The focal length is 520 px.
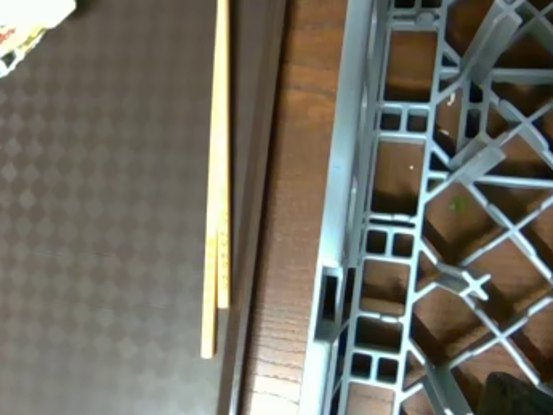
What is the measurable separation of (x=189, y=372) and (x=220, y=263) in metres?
0.072

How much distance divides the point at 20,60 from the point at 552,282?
356 mm

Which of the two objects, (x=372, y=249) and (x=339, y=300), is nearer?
(x=339, y=300)

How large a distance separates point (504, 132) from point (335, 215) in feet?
0.401

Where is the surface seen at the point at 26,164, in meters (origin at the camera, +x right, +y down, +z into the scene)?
(-0.174, -0.030, 0.345)

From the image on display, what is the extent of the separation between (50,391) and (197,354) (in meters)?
0.110

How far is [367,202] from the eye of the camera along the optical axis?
11.38 inches

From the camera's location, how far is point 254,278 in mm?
313

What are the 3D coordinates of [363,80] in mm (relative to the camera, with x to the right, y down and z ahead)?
(34, -51, 216)

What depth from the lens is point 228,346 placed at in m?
0.310

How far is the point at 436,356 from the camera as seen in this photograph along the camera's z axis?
29.4 centimetres

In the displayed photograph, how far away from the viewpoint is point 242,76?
1.052 feet

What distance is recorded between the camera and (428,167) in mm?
289

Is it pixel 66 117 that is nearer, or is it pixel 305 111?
pixel 305 111

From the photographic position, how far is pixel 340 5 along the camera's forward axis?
317 millimetres

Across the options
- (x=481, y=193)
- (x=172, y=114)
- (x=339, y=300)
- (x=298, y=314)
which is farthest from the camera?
(x=172, y=114)

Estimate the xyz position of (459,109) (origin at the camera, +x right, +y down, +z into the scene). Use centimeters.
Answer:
(9.5, -5.1, 29.1)

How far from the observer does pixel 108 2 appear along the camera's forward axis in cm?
34.3

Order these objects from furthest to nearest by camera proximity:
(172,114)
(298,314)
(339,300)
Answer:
(172,114), (298,314), (339,300)

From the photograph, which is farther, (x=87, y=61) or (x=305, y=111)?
(x=87, y=61)

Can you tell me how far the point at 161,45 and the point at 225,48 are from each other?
0.047m

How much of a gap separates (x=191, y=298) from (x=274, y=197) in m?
0.081

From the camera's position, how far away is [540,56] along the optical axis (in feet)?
0.946
